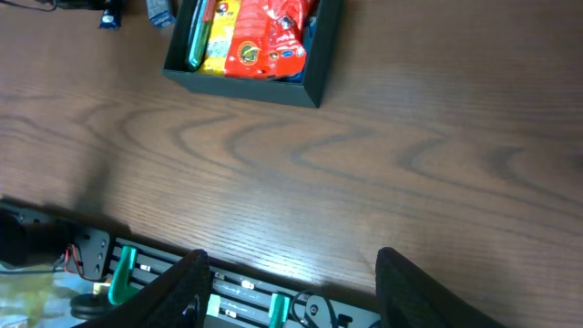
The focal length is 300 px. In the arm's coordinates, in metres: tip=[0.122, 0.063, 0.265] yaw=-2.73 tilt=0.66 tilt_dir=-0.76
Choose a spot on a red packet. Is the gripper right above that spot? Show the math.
Red packet: at (268, 55)
Spot straight below the gripper: (355, 229)
Gap right in the picture: about -0.092 m
Gap up in the picture: about 0.206 m
Picture right, in the arm's axes = (cos(yaw), sin(yaw)) = (cos(-2.73), sin(-2.73)) = (-0.916, -0.400)
Picture up, in the arm's axes = (-sin(yaw), cos(yaw)) = (0.400, -0.916)
Move = gap right * picture right + gap up * picture up = -0.092 * (-0.916, -0.400) + 0.206 * (0.400, -0.916) = (0.167, -0.152) m
New position = tip + move = (0.122, 0.063) + (0.167, -0.152) = (0.289, -0.089) m
Length of the move = sqrt(0.167^2 + (-0.152)^2) = 0.226 m
Lined up (within 0.02 m)? 0.226 >= 0.02, so no
